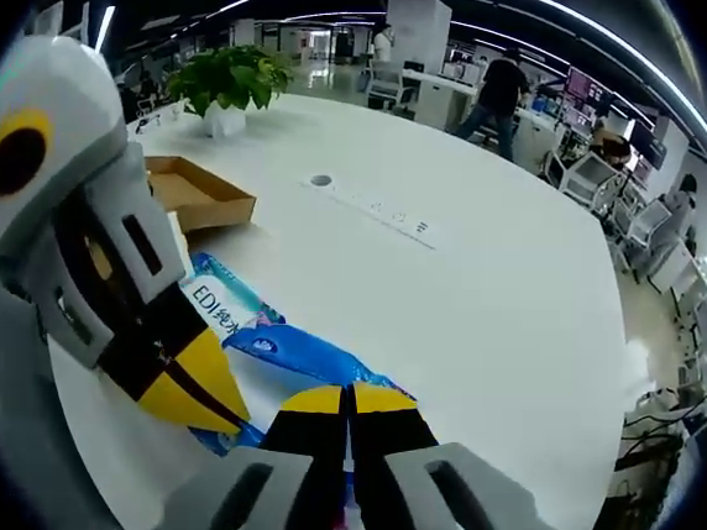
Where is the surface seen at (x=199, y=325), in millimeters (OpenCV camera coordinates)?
(-59, 23, 86)

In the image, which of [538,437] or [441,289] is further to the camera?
[441,289]

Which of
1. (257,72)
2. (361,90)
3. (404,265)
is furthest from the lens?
(361,90)

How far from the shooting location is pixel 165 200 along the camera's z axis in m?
0.322

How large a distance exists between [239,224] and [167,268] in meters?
0.328

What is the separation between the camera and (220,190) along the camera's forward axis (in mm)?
383

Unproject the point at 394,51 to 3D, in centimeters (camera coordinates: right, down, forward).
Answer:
(85.8, -430.8, 388.1)

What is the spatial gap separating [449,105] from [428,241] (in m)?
2.819

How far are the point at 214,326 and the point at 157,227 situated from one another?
0.172m

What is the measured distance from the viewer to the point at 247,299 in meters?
0.249

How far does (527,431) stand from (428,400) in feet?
0.439

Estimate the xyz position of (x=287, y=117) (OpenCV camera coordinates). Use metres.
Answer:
(-0.225, -0.509, 0.776)

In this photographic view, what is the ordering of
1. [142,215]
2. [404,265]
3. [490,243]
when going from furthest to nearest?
[490,243]
[404,265]
[142,215]

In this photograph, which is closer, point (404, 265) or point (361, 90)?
point (404, 265)

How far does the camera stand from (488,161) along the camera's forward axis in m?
0.674

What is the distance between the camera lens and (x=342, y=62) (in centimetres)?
457.6

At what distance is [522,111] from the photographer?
6.419 ft

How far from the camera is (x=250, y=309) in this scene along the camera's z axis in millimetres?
242

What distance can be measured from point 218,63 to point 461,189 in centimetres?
68.8

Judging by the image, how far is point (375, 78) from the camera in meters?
2.664

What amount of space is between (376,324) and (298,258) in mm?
136

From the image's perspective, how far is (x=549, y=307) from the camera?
1.049 ft

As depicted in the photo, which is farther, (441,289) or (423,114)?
(423,114)
